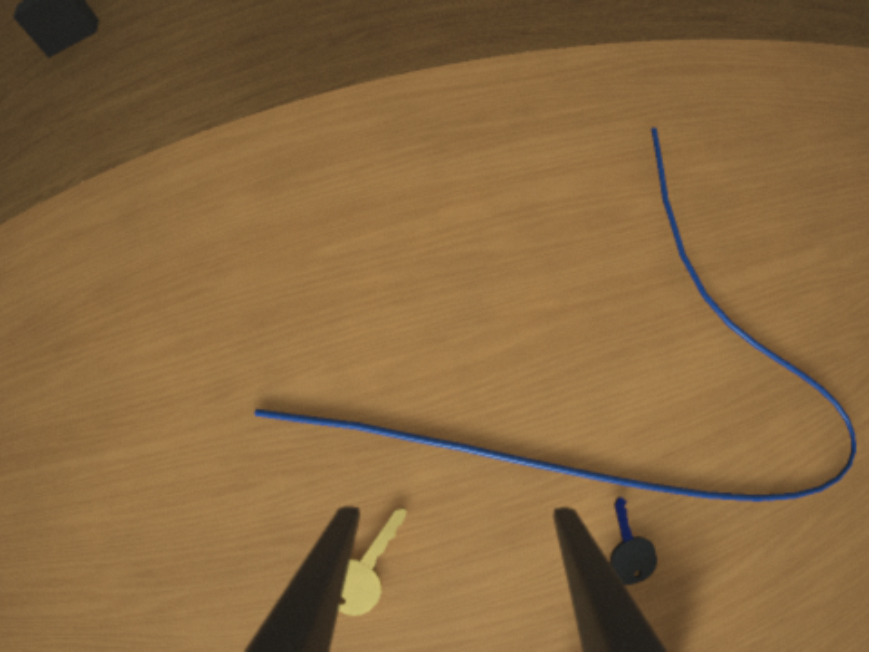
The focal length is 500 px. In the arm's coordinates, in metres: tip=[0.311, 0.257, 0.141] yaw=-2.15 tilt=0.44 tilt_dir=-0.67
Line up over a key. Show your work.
Key: at (364, 573)
Going straight down, the gripper lands at: (446, 474)
Error right in the image ~ -0.038 m
Error up in the image ~ -0.048 m
Image right, in the arm's axes = (cos(yaw), sin(yaw)) = (cos(-2.15), sin(-2.15)) = (-0.547, -0.837)
Image up, in the arm's axes = (-sin(yaw), cos(yaw)) = (0.837, -0.547)
Move = error right * image right + error up * image up = -0.038 * (-0.547, -0.837) + (-0.048) * (0.837, -0.547) = (-0.019, 0.058) m
New position = tip + move = (0.311, 0.257) + (-0.019, 0.058) = (0.292, 0.315) m
Length of the move = sqrt((-0.019)**2 + 0.058**2) = 0.061 m
Already lined up (within 0.02 m)? 0.061 >= 0.02, so no
